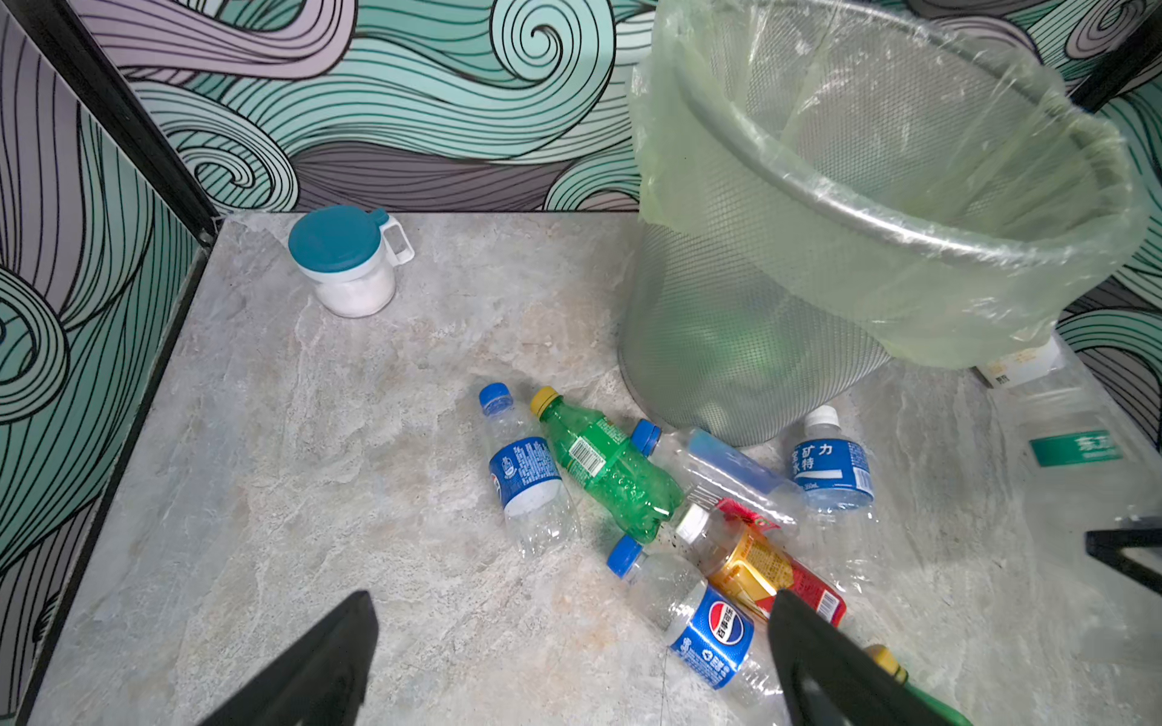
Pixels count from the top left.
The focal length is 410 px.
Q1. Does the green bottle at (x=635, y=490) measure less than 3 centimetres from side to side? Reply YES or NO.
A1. NO.

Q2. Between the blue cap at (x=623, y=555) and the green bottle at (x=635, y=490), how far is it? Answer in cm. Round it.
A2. About 5 centimetres.

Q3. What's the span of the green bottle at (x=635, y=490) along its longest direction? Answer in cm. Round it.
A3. About 16 centimetres.

